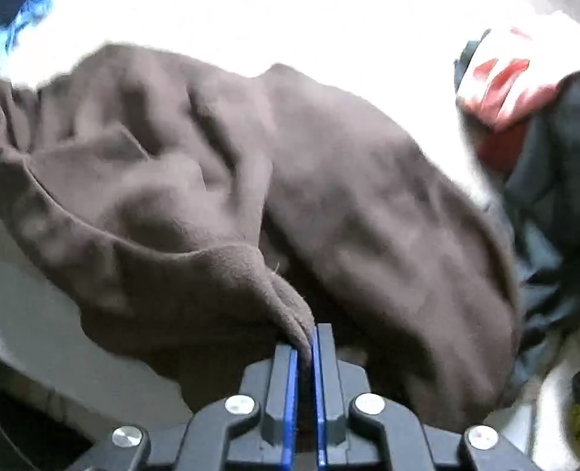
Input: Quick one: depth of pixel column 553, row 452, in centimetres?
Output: 16.7 cm
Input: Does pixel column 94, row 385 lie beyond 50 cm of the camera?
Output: no
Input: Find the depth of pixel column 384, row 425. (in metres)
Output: 0.070 m
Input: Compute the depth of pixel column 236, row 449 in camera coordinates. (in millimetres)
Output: 68 mm
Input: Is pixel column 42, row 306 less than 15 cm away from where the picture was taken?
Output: no
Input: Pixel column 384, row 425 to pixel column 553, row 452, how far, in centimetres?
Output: 20.9 cm
